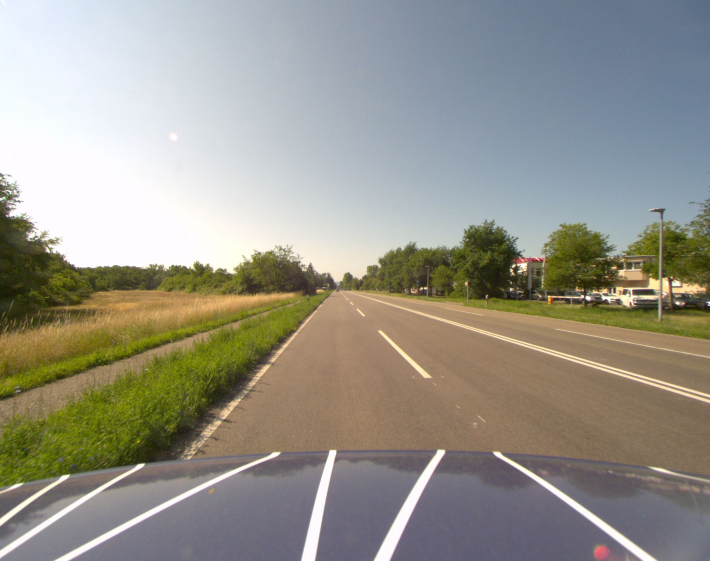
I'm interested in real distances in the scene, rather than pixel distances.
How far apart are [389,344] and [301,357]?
2.75m

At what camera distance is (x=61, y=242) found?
31.1 meters

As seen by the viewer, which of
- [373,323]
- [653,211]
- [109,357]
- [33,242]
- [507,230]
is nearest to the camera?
[109,357]

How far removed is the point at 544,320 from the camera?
16.4 metres

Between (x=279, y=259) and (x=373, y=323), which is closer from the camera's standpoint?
(x=373, y=323)

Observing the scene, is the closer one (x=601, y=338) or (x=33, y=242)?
(x=601, y=338)

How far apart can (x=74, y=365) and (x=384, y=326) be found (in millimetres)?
9925

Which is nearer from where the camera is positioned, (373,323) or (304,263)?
(373,323)

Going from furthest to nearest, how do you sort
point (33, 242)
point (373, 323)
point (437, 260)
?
point (437, 260) → point (33, 242) → point (373, 323)

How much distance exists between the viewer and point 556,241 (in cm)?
6349

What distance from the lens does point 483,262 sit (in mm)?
41261

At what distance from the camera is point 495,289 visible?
47.1 meters

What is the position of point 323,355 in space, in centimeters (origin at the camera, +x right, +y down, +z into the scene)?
(-82, 190, 796)

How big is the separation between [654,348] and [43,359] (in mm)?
15334

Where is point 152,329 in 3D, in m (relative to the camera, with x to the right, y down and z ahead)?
(-7.30, 1.74, 10.97)

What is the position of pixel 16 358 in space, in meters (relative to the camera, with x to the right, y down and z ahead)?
(-7.23, 1.66, 6.29)

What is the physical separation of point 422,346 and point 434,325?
14.8ft

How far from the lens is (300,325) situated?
14291mm

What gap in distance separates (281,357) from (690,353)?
1021 centimetres

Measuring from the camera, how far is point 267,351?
7.75m

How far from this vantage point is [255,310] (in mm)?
23836

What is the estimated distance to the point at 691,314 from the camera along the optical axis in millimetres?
24723

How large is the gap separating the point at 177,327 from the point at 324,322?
21.1ft
